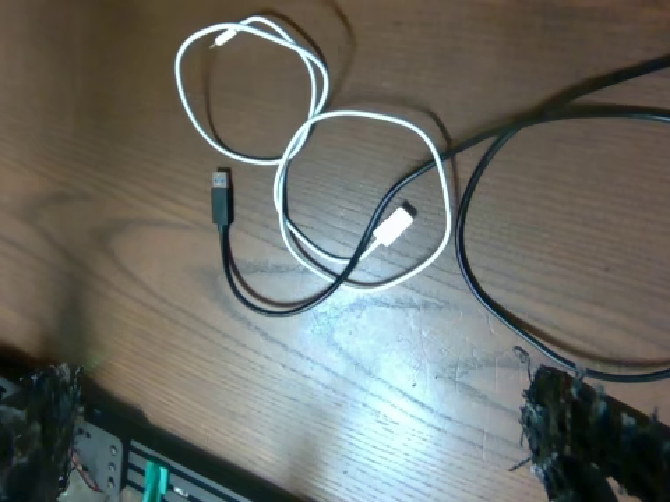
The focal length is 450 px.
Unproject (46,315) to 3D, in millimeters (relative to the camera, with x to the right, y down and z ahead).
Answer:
(-285, 64, 420)

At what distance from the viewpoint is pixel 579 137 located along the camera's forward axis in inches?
10.34

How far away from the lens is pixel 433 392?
321 mm

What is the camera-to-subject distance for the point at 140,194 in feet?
1.166

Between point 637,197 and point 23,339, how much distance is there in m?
0.532

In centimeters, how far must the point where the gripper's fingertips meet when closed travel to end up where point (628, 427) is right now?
5.9

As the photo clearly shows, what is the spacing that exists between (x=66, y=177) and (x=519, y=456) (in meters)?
0.415

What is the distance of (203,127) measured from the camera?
326 mm

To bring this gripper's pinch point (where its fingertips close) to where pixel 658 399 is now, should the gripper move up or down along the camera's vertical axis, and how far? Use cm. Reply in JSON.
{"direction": "down", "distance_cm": 5.2}

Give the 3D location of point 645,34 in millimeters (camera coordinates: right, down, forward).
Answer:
(156, -110, 245)

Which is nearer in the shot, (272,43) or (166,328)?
(272,43)

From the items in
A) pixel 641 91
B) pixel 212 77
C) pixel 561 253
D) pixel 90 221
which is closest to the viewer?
pixel 641 91

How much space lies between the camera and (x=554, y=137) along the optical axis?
26.6 cm

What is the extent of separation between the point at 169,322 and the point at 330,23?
0.264 m

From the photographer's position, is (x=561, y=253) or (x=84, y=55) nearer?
(x=561, y=253)

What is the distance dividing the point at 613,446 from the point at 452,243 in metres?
0.231

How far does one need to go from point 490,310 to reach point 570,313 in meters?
0.044

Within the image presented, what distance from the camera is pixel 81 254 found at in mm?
388

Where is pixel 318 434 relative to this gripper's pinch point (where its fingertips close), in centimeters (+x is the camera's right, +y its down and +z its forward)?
(-0.3, 11.0, 26.2)

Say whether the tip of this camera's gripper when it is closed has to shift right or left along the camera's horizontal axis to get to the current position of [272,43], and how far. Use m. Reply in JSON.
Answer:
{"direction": "left", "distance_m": 0.032}

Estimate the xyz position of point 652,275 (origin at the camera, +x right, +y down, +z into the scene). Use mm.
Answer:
(175, 13, 268)

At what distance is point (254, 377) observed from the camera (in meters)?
0.363

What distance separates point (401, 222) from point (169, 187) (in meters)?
0.182

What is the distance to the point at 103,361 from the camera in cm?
41.0

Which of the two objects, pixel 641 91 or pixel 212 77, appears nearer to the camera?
pixel 641 91

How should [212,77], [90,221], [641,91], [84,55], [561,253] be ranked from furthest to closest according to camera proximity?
[90,221] → [84,55] → [212,77] → [561,253] → [641,91]

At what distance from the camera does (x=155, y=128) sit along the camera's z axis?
33.8cm
